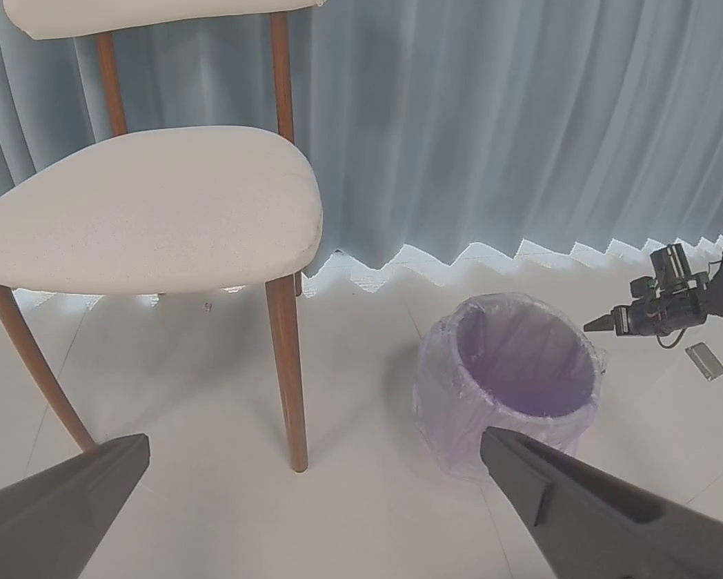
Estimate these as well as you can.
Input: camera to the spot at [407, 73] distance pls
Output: 628mm
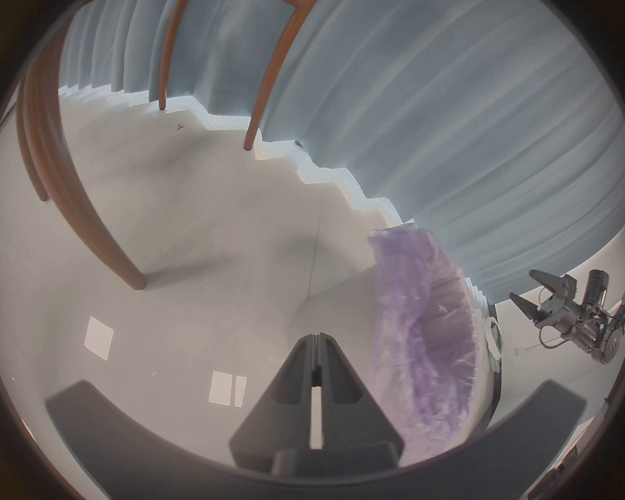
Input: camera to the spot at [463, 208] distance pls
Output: 496mm
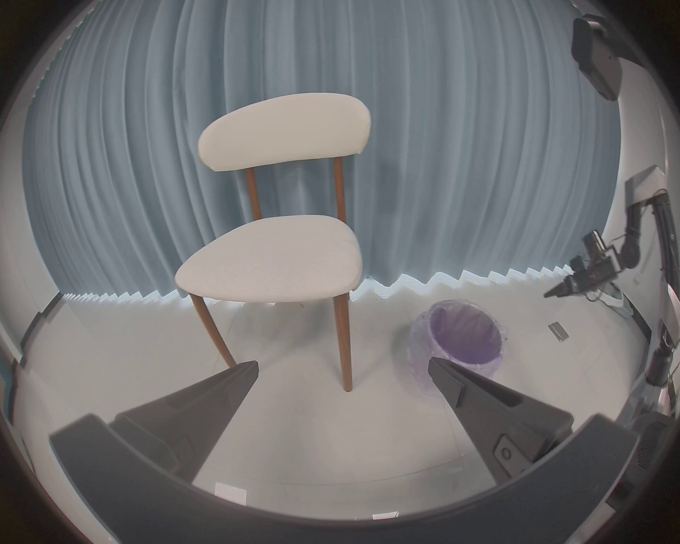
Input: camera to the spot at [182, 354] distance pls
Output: 613mm
